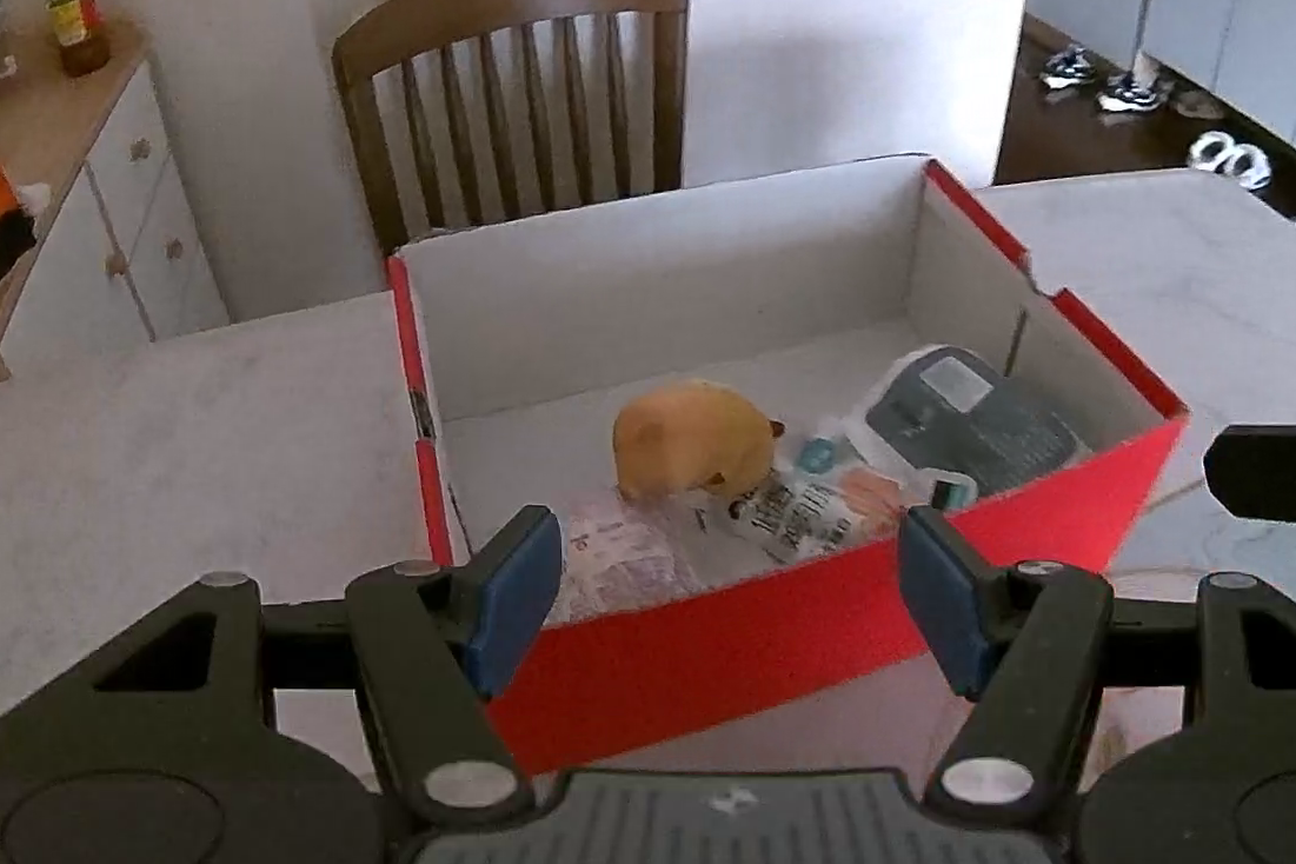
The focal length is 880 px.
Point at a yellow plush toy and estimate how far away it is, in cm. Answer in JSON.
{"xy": [696, 443], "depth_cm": 33.7}
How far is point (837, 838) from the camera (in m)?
0.053
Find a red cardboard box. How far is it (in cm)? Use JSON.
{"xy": [835, 613], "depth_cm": 28.5}
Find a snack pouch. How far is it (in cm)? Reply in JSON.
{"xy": [817, 502], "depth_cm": 37.3}
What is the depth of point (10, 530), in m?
0.354
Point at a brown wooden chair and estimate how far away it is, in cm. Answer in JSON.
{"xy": [517, 84], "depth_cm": 107.1}
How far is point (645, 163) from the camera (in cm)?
120.1
